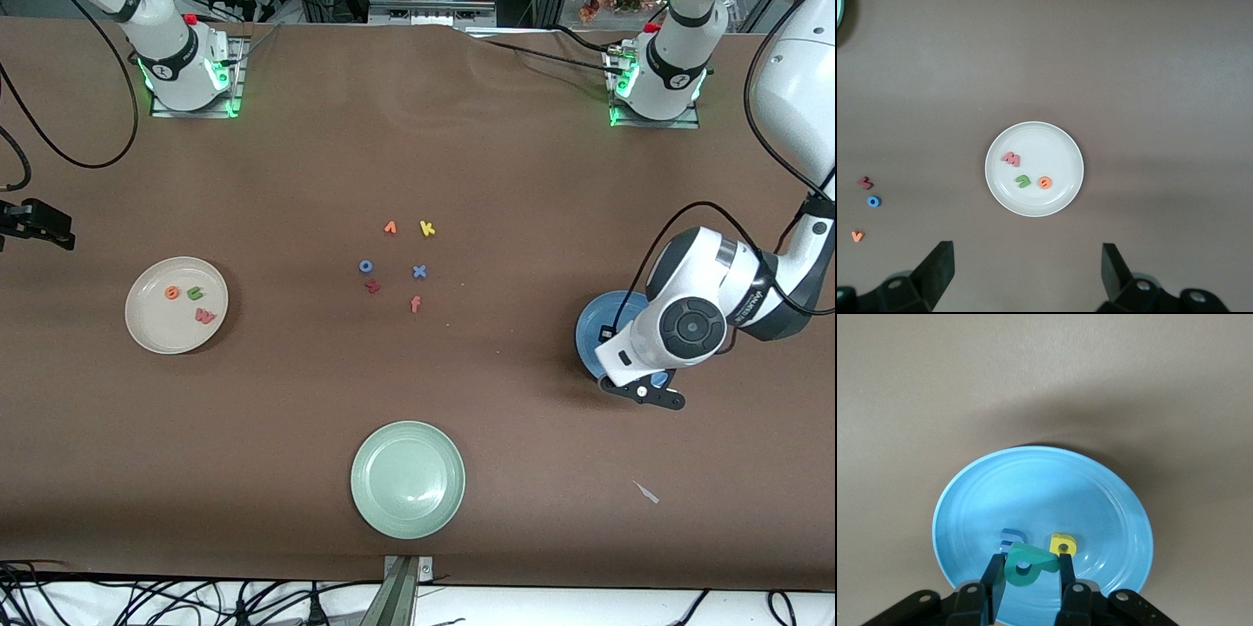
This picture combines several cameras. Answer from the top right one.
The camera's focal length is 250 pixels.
- Moving forward 23 cm along where it's aimed, does the hand stay short of the beige plate seen at (x=1032, y=140)?
Options: Yes | No
- Yes
- Is the closest approach of the TCP's axis to the beige plate seen at (x=1032, y=140) within 4 cm?
Options: No | Yes
- No
